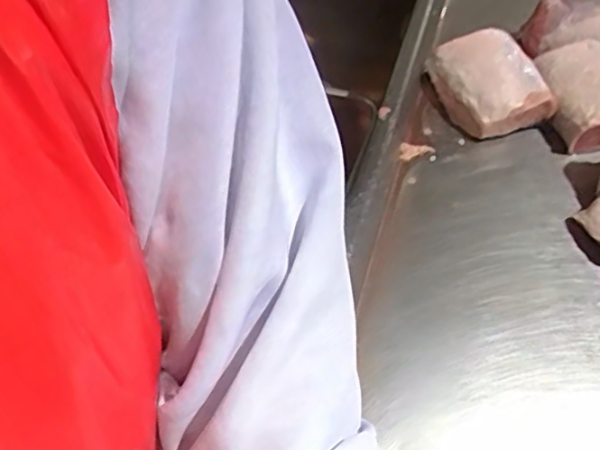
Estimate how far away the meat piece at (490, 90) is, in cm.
81.1
